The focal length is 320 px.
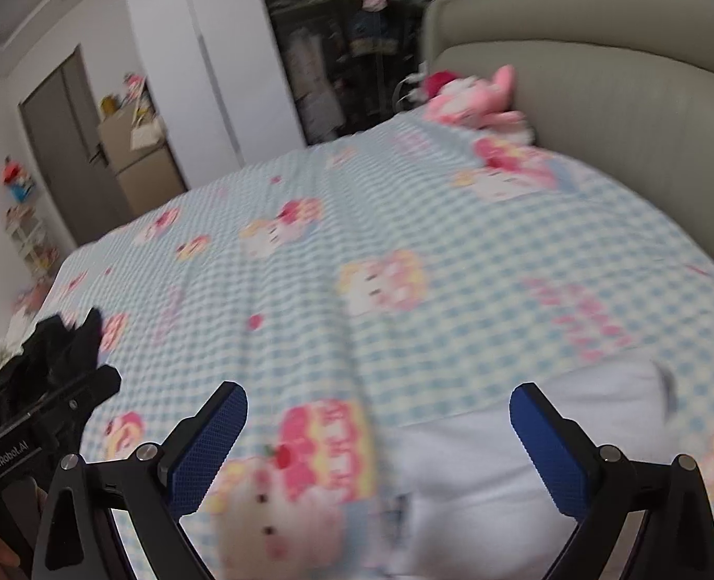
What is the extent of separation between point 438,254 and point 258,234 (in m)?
0.456

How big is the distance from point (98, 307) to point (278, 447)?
0.775 metres

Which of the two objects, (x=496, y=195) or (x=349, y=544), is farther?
(x=496, y=195)

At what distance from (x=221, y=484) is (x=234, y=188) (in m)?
0.943

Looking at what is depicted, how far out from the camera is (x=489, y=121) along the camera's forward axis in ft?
1.866

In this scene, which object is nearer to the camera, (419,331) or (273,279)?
(419,331)

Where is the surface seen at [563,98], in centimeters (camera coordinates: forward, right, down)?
(46.7, 41.2, -39.5)

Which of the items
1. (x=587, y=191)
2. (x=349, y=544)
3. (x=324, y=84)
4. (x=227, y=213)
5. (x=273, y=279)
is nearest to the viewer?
(x=349, y=544)

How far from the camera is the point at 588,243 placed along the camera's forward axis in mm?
346

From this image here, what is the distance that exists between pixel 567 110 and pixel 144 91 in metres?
2.137

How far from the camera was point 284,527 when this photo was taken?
0.825 ft

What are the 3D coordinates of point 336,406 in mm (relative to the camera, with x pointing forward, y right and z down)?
(344, -24, 131)

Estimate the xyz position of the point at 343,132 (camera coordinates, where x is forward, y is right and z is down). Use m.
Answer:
(1.797, -0.092, -0.965)

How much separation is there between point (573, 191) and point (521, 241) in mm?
143

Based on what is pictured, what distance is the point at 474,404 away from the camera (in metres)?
0.303

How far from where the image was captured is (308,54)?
1476 millimetres

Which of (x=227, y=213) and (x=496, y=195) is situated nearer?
(x=496, y=195)

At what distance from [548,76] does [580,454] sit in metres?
0.758

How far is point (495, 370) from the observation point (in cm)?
31.5

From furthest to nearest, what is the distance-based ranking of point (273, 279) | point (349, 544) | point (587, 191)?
1. point (273, 279)
2. point (587, 191)
3. point (349, 544)

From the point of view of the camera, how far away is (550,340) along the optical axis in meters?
0.301

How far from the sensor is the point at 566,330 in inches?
11.69

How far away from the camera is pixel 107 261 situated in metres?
0.911
